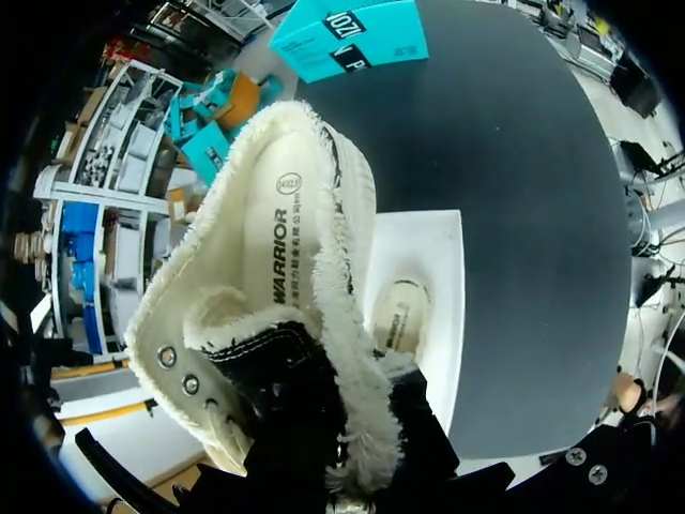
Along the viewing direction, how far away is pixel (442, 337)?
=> Relative to the camera, pixel (442, 337) sits at a depth of 29.0 centimeters.
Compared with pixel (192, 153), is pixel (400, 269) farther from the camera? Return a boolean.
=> false
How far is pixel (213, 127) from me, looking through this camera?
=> Pixel (213, 127) sits 101.6 centimeters from the camera.
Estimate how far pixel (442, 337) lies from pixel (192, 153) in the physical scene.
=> Pixel (192, 153) and pixel (442, 337) are 149.7 centimeters apart.
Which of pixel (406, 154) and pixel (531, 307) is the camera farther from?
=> Of the pair pixel (406, 154) and pixel (531, 307), the one farther out is pixel (406, 154).
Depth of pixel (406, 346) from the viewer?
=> The range from the camera to pixel (406, 346) is 28.4 centimeters.
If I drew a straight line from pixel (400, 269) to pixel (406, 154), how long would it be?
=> Taking depth into account, pixel (400, 269) and pixel (406, 154) are 18.0 centimeters apart.
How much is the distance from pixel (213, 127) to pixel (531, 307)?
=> As the crow flies, pixel (213, 127) to pixel (531, 307) is 160.2 centimeters.
